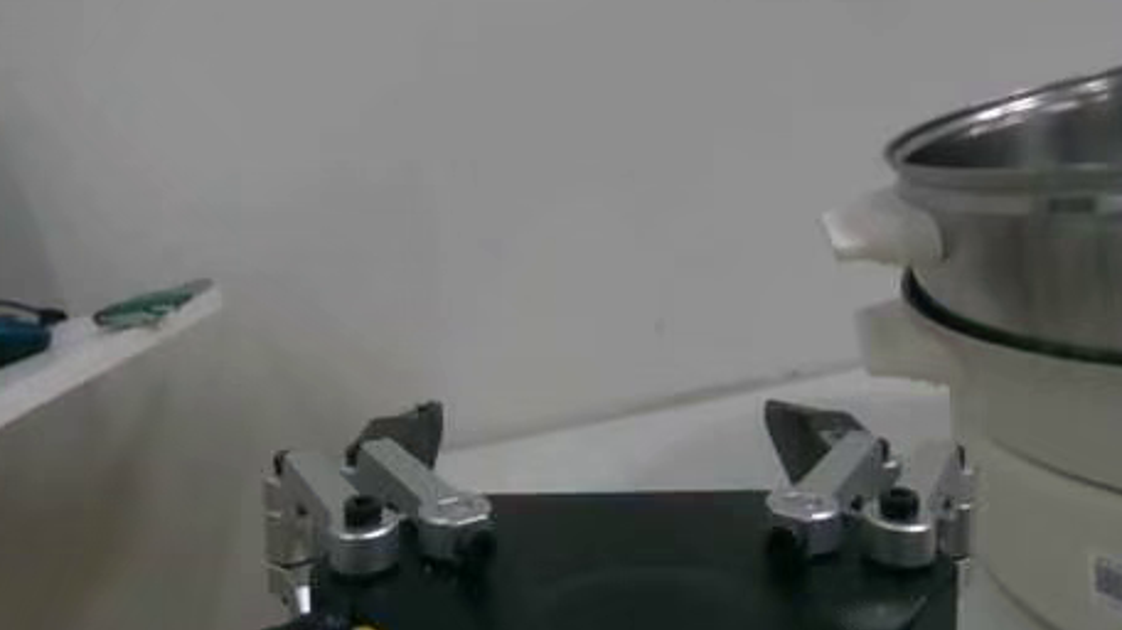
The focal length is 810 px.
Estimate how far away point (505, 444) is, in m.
0.737
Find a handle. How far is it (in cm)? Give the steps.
Location: (882, 230)
Opposite edges: (825, 227), (936, 227)
Size in the image = 936 - 825 = 111 px
Real size ≈ 5.2 cm
Distance from the camera = focal length × real size / size in the image = 810 × 5.2 / 111 = 37.9 cm
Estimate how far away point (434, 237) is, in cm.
73.8
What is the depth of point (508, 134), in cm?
71.1
